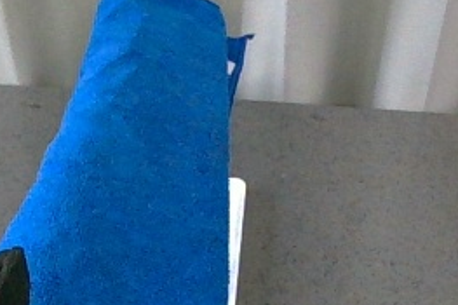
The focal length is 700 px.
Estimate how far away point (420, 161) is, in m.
0.643
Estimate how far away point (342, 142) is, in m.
0.668
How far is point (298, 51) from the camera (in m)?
0.679
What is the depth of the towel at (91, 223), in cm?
29.9
